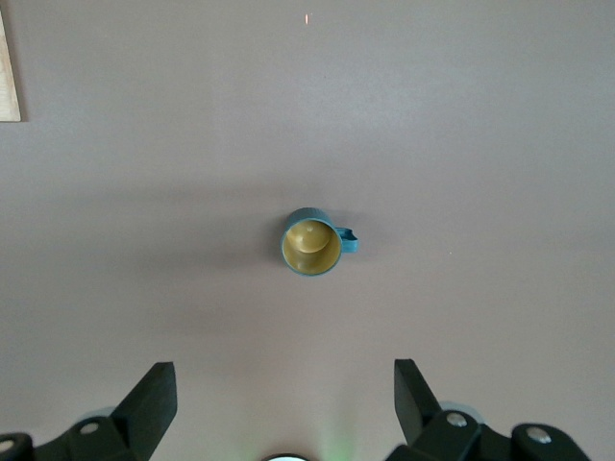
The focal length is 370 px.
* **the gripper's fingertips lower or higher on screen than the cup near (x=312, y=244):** lower
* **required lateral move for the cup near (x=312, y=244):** right
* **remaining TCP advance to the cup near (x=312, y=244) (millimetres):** 417
